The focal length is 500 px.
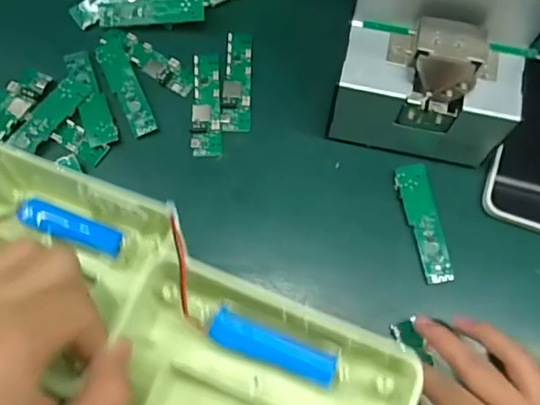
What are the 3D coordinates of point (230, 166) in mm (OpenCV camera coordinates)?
(-32, -29, 400)

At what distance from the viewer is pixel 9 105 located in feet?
1.331

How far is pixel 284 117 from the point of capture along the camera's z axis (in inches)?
16.09

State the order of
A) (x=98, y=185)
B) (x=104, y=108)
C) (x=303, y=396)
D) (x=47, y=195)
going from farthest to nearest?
1. (x=104, y=108)
2. (x=47, y=195)
3. (x=98, y=185)
4. (x=303, y=396)

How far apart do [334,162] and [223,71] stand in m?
0.123

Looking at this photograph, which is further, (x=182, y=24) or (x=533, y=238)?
(x=182, y=24)

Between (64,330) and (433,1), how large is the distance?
0.960 feet

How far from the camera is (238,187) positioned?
1.295 ft

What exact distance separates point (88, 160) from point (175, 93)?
89mm

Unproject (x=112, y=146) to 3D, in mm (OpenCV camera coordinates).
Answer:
(-127, -45, 403)

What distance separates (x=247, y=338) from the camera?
0.861 feet

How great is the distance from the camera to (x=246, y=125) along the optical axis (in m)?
0.410

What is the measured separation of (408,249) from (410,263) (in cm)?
1.1

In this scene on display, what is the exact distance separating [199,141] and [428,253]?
200 mm

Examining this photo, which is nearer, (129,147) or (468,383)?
(468,383)

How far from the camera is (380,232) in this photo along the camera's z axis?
387 mm

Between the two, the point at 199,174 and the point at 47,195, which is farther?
the point at 199,174

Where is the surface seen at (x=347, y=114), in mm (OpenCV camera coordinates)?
(62, -70, 396)

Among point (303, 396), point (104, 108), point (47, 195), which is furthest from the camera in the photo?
point (104, 108)

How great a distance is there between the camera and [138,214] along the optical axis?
0.290 meters

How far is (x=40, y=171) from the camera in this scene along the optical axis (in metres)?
0.315

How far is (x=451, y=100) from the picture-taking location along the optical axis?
0.329m

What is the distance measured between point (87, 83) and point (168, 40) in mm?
78
